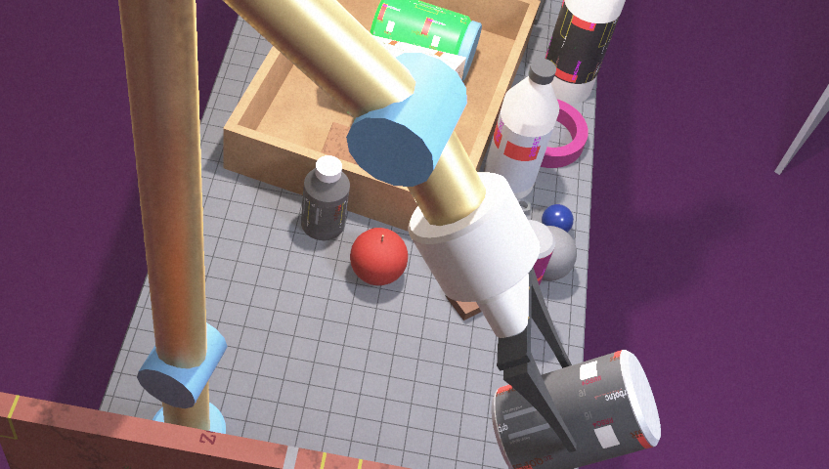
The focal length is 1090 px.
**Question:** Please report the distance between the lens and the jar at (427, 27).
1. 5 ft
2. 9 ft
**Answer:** 1.

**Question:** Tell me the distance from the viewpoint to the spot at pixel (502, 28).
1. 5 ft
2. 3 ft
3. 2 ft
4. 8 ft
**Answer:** 1.

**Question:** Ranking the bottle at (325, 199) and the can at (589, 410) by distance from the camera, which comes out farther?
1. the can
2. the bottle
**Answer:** 2.

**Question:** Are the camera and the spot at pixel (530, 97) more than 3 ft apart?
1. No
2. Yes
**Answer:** 2.

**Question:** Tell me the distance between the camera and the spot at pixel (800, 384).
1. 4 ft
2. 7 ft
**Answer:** 2.

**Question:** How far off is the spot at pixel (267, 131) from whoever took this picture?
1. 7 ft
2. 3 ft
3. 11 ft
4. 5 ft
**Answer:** 4.

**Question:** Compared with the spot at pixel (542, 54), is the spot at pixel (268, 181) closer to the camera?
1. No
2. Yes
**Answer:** 2.

